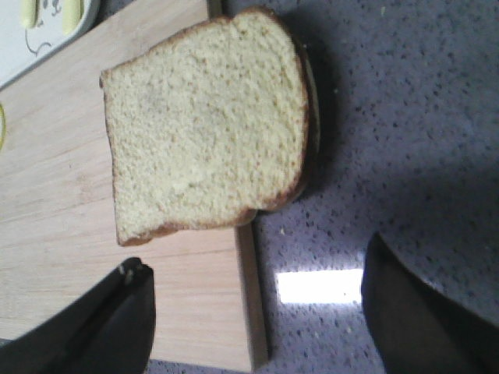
The distance from the gripper fingertips to the white tray at (x=25, y=47) is what? Reply in plain English.
Answer:
Right now, the white tray at (x=25, y=47) is 0.39 m from the gripper tips.
